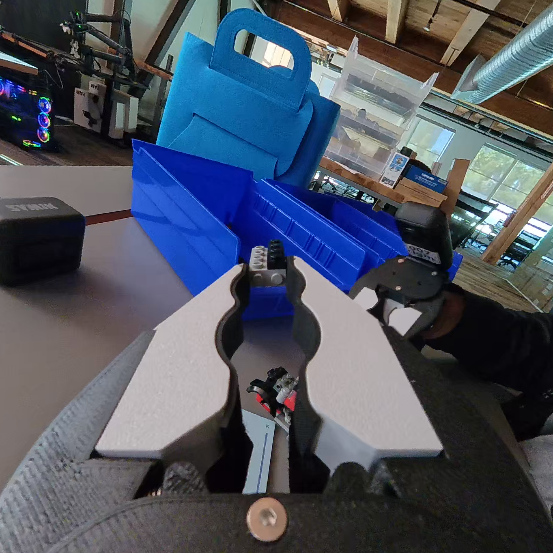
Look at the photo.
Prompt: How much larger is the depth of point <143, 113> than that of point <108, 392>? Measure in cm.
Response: About 481 cm.

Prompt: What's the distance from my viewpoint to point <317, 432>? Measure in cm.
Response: About 7 cm.

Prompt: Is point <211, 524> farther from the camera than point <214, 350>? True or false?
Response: False.

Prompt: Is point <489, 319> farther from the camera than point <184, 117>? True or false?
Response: False.

